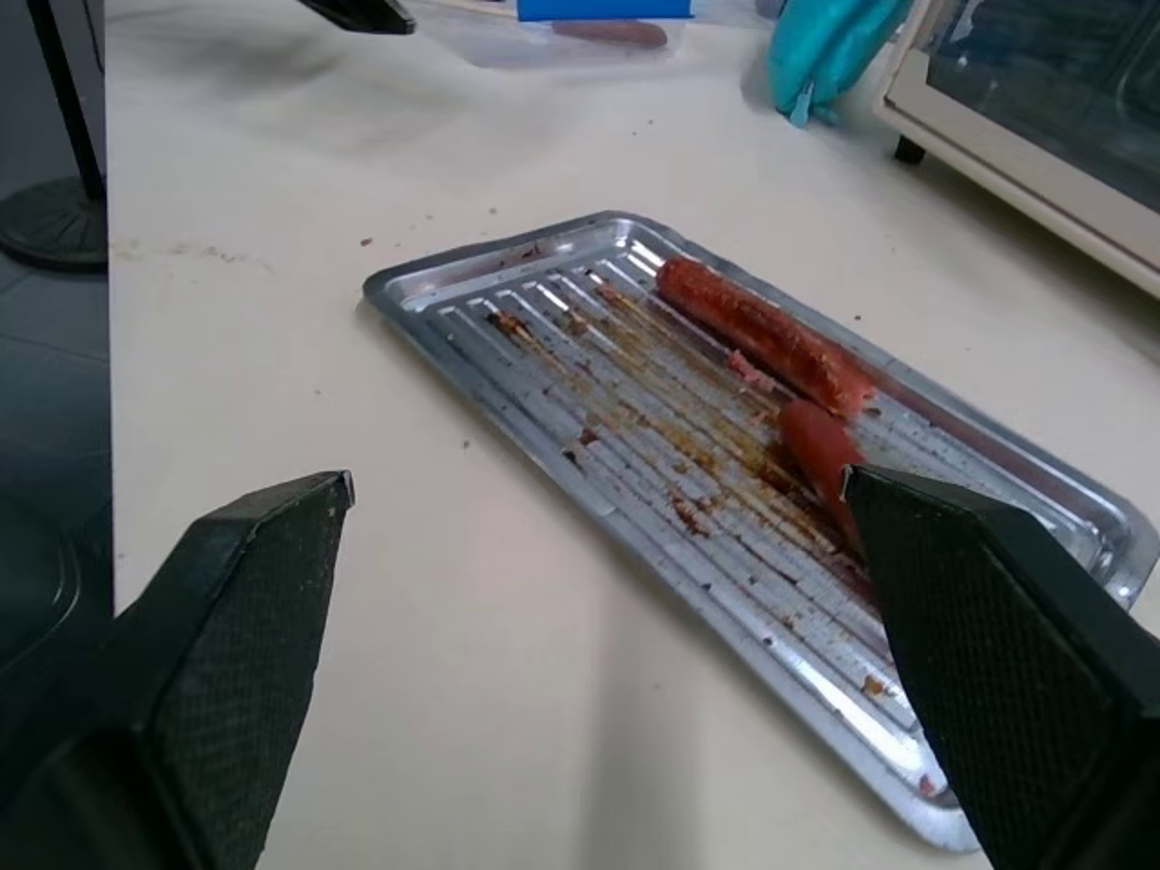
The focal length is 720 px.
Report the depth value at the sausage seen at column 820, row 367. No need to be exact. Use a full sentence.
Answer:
From the viewpoint of this photo, the sausage seen at column 820, row 367 is 24 centimetres away.
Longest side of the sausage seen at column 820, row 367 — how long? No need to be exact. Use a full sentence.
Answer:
The longest side of the sausage seen at column 820, row 367 is approximately 9 centimetres.
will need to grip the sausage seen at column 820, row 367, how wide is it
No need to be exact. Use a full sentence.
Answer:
In reality, the sausage seen at column 820, row 367 is 2 centimetres wide.
